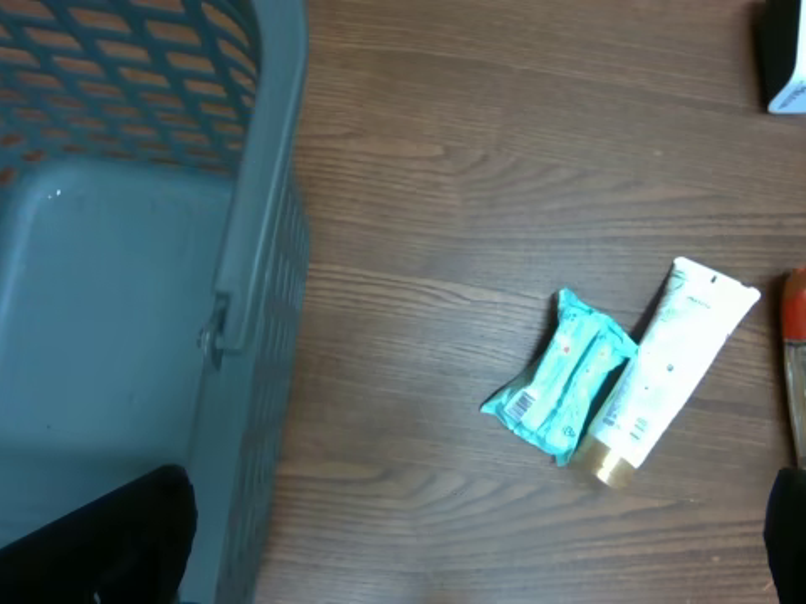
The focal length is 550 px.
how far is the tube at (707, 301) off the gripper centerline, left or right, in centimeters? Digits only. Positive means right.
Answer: +19.9
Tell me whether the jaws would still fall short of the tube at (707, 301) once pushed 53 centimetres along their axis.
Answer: No
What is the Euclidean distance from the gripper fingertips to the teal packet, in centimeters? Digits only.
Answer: 35.5
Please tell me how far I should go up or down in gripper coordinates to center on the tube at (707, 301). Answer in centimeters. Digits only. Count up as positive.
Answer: -12.9
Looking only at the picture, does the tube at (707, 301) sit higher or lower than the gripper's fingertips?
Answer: Higher
